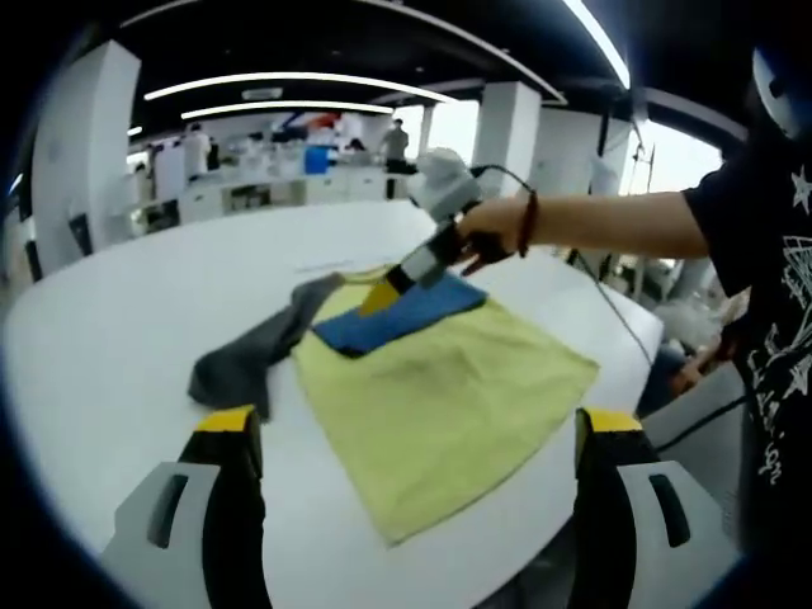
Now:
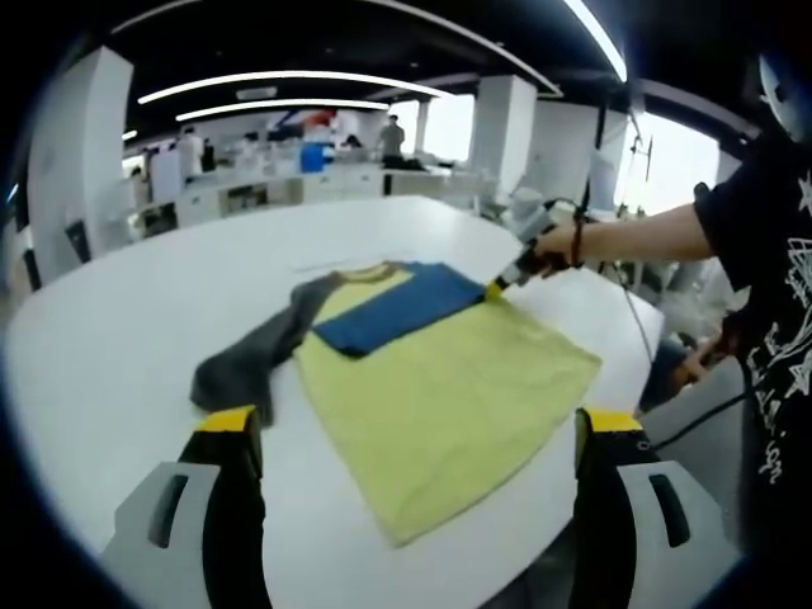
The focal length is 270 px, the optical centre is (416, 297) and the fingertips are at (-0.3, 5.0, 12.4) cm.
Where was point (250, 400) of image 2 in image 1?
[249, 399]
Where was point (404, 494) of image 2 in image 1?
[401, 492]
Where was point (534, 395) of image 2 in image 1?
[531, 398]
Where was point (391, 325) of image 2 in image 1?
[389, 326]
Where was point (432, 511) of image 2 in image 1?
[429, 510]
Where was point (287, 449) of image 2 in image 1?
[284, 445]
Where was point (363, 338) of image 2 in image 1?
[361, 338]
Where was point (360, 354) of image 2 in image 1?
[359, 354]
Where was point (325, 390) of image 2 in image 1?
[323, 388]
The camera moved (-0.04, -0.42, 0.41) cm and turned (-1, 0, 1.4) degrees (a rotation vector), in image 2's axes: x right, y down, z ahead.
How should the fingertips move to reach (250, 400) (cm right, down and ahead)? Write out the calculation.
In image 1: (249, 399)
Lens distortion: too large to triangulate
Depth ~ 23.2 cm
Right of the camera ~ -17.6 cm
Down from the camera ~ 10.9 cm
From the fingertips = (right, down, depth) - fingertips = (-17.6, 10.9, 23.2) - (-0.3, 5.0, 12.4) = (-17.3, 5.9, 10.8) cm
Between the fingers? no
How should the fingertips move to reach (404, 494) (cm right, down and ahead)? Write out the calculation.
In image 1: (401, 492)
Lens distortion: too large to triangulate
Depth ~ 18.4 cm
Right of the camera ~ -1.0 cm
Down from the camera ~ 16.7 cm
From the fingertips = (right, down, depth) - fingertips = (-1.0, 16.7, 18.4) - (-0.3, 5.0, 12.4) = (-0.7, 11.7, 6.0) cm
Between the fingers? no
